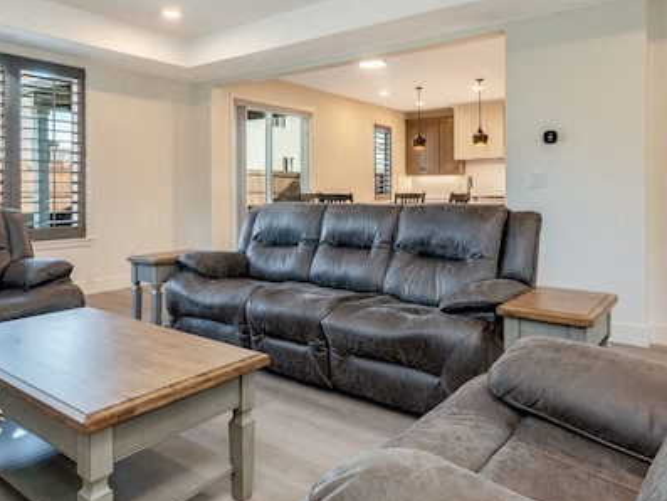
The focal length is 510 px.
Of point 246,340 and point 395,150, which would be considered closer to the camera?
point 246,340

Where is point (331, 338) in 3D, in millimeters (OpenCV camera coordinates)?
(-19, 439, 2665)

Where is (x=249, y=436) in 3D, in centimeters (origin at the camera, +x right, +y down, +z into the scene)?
(-31, 66, 189)

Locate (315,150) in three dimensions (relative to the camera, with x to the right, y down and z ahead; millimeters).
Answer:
(-297, -1524, 7606)

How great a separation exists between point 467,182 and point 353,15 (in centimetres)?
593

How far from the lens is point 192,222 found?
6.12m

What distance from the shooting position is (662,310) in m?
3.91

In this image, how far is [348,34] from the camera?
4.27m

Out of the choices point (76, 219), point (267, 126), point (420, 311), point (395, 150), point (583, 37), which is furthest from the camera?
point (395, 150)

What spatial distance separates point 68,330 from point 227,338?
1.09 metres

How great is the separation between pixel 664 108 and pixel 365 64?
3211 millimetres

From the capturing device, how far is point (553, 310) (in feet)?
7.09

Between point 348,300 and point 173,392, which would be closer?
point 173,392

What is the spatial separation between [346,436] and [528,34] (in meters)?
3.30

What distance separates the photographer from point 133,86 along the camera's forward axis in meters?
5.44

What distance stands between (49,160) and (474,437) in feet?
15.9

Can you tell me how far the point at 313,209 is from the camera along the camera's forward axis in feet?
12.0

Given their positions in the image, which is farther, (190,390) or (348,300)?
(348,300)

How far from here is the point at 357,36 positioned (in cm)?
434

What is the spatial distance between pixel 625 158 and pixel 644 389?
9.26ft

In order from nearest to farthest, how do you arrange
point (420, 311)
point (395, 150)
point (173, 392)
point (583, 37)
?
1. point (173, 392)
2. point (420, 311)
3. point (583, 37)
4. point (395, 150)

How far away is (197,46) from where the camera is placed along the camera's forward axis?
17.0 ft

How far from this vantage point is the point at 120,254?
5506 mm
